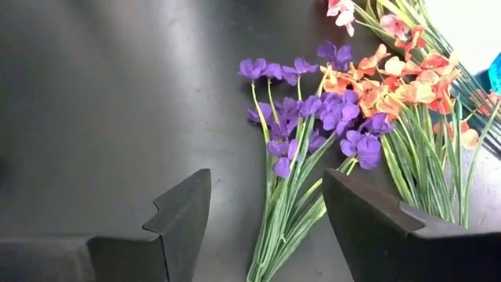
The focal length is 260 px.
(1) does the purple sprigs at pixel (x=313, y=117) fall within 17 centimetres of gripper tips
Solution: yes
